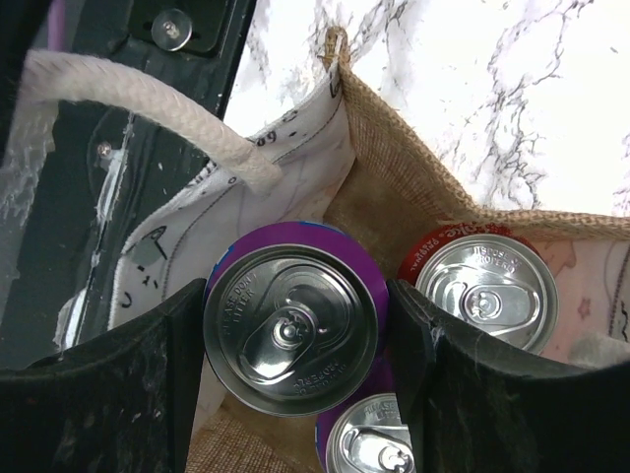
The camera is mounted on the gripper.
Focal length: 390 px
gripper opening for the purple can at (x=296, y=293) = 2 inches
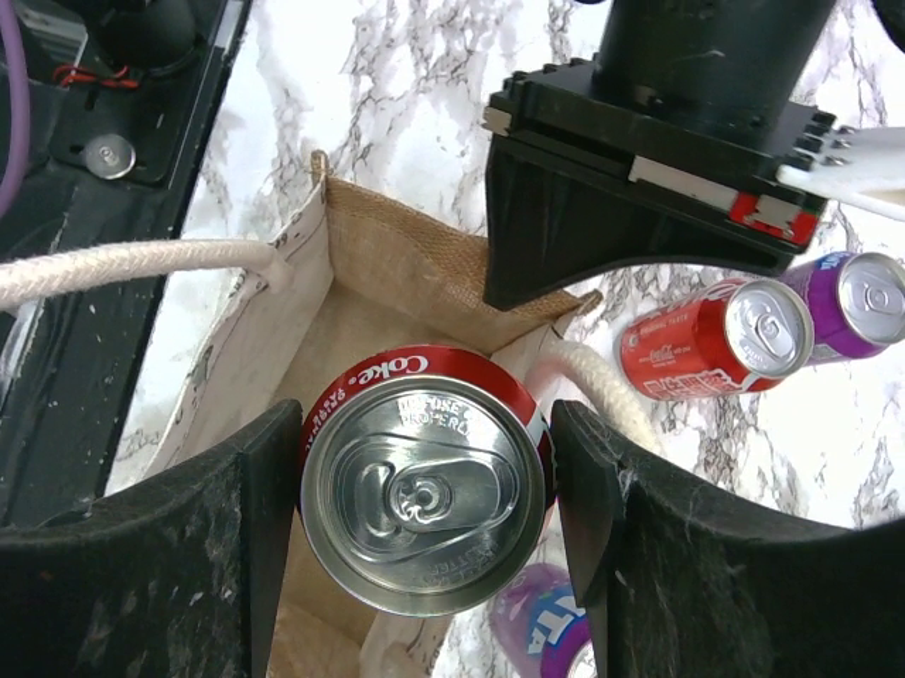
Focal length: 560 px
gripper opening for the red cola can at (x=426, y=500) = 2 inches
